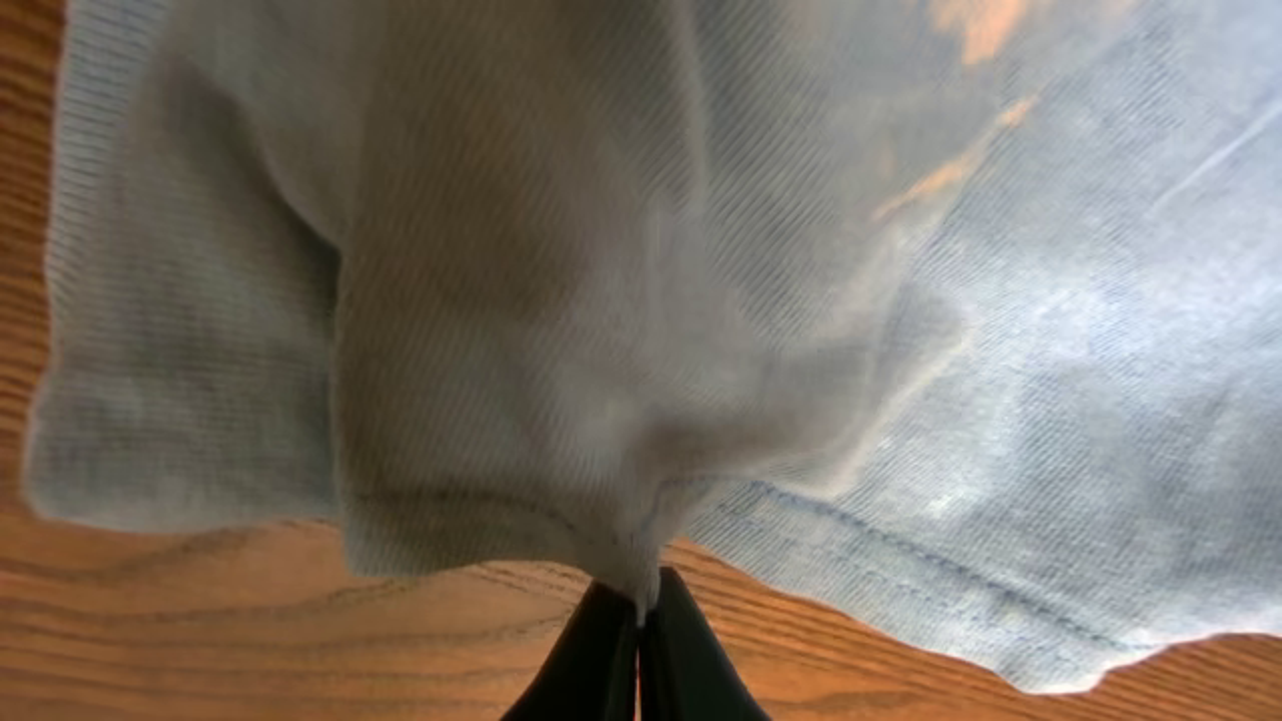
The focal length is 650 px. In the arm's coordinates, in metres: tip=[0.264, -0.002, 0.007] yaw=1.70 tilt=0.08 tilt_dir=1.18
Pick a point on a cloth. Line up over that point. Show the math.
Cloth: at (549, 279)
Where the gripper would land: (632, 539)
Error right in the image ≈ -0.011 m
Error up in the image ≈ 0.045 m
Image right, in the arm's axes = (cos(yaw), sin(yaw)) = (cos(1.70), sin(1.70)) = (-0.129, 0.992)
Image up, in the arm's axes = (-sin(yaw), cos(yaw)) = (-0.992, -0.129)
Move = error right × image right + error up × image up = -0.011 × (-0.129, 0.992) + 0.045 × (-0.992, -0.129) = (-0.043, -0.017) m
Goal = tip + move = (0.264, -0.002) + (-0.043, -0.017) = (0.221, -0.019) m
Length of the move = √((-0.043)² + (-0.017)²) = 0.046 m
Lined up before the move (within 0.02 m)? 0.046 ≥ 0.02, so no
